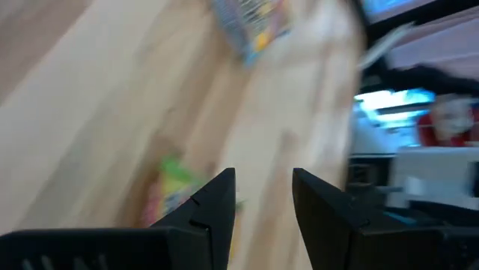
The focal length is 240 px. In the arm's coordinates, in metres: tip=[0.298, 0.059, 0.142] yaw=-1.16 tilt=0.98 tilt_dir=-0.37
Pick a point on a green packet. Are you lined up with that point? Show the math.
Green packet: at (174, 196)
Where the gripper would land, going straight down: (134, 193)
Gap right in the picture ≈ 0.027 m
Gap up in the picture ≈ -0.002 m
Picture right, in the arm's axes = (cos(yaw), sin(yaw)) = (cos(-1.16), sin(-1.16)) = (0.399, -0.917)
Picture up, in the arm's axes = (-sin(yaw), cos(yaw)) = (0.917, 0.399)
Move = gap right * picture right + gap up * picture up = 0.027 * (0.399, -0.917) + (-0.002) * (0.917, 0.399) = (0.009, -0.026) m
Goal = tip + move = (0.298, 0.059) + (0.009, -0.026) = (0.307, 0.033) m
Distance to move = sqrt(0.009^2 + (-0.026)^2) = 0.028 m
Lined up (within 0.02 m)? 0.028 >= 0.02, so no
